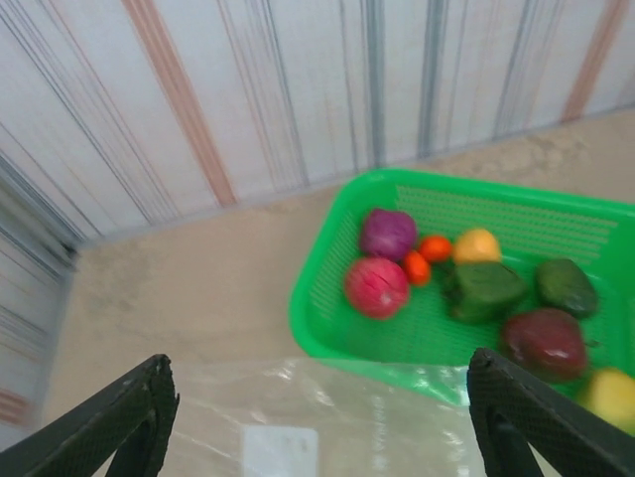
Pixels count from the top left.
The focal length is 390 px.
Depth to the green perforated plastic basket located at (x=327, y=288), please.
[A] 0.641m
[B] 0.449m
[B] 0.449m

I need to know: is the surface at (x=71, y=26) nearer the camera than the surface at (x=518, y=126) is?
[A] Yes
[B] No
[A] Yes

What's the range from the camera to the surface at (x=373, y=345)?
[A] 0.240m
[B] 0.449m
[B] 0.449m

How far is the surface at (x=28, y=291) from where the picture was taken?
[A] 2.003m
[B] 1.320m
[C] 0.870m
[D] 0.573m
[D] 0.573m

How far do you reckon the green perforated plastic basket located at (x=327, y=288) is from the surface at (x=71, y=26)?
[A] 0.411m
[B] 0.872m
[A] 0.411m

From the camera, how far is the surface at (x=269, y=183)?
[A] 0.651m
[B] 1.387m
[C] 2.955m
[A] 0.651m

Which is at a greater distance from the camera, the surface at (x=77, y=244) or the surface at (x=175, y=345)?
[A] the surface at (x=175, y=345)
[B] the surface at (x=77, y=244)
[B] the surface at (x=77, y=244)

